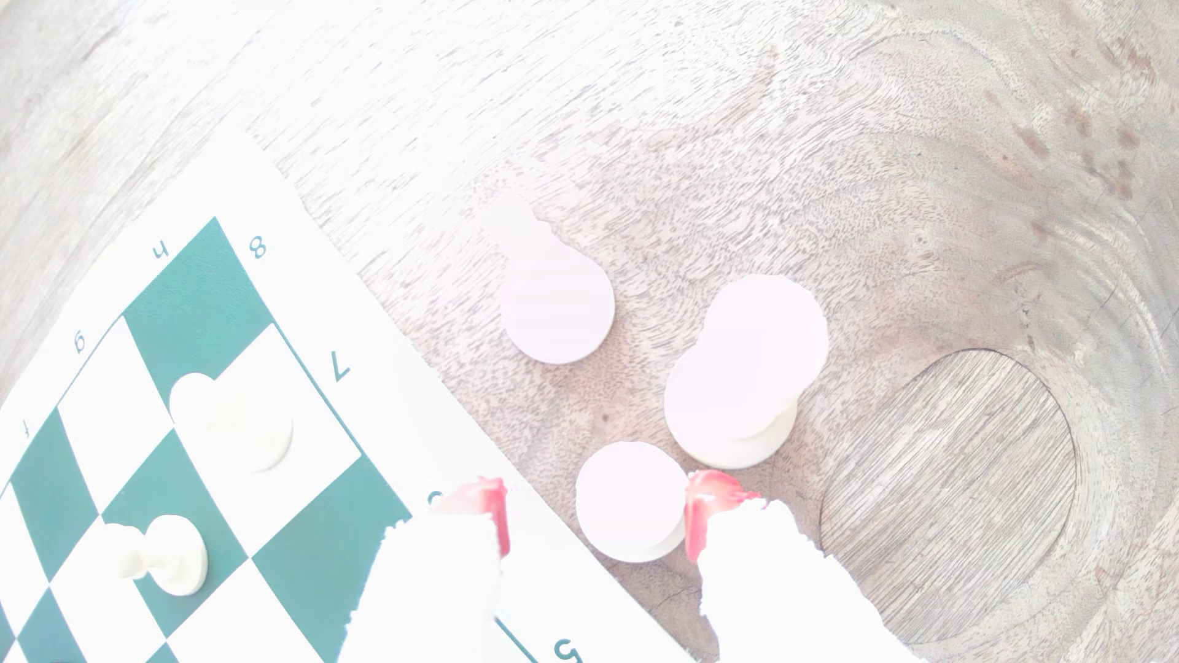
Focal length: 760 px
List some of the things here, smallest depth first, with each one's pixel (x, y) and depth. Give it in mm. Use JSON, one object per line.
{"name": "white chess piece", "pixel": [731, 400], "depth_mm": 114}
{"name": "white chess piece", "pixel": [172, 549], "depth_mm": 130}
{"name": "white chess piece", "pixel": [252, 429], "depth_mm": 135}
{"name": "white chess piece", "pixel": [630, 501], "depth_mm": 136}
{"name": "white chess piece", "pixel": [557, 304], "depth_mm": 144}
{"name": "green and white chessboard", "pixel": [226, 275], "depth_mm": 157}

